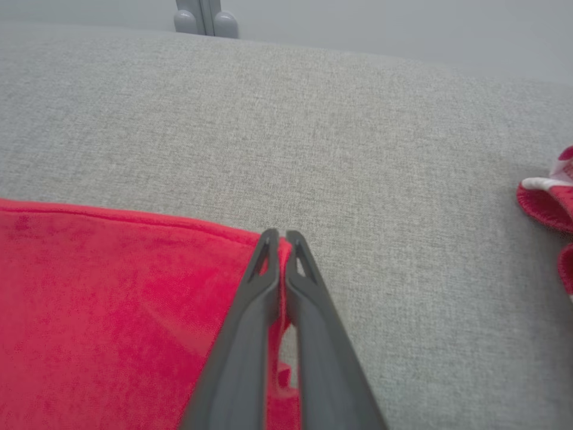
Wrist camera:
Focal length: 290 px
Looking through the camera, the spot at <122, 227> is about 14.1 centimeters away.
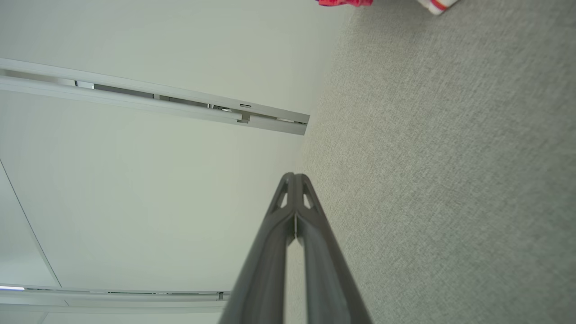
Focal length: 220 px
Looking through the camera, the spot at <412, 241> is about 15.6 centimeters away.
